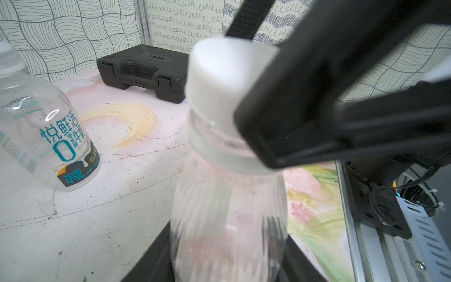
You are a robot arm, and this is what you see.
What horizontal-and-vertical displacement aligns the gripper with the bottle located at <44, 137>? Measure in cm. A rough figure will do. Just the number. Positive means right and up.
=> (-19, +1)
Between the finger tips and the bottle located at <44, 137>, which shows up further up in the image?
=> the bottle located at <44, 137>
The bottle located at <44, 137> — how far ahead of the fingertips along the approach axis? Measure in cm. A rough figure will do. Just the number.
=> 9
